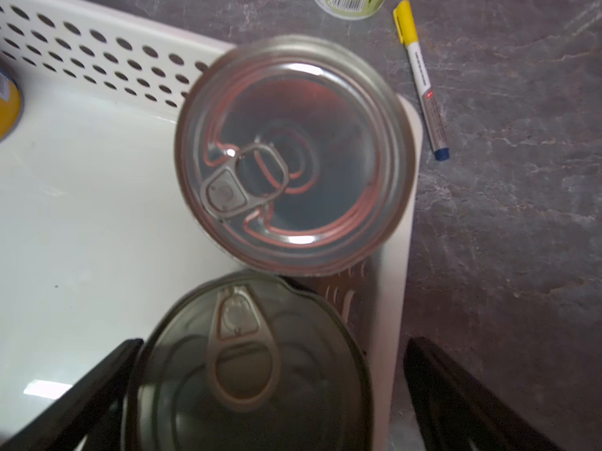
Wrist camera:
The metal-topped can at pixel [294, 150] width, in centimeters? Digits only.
8.6
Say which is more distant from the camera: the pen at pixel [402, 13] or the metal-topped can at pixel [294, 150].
pen
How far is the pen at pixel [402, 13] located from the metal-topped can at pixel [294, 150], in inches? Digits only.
9.0
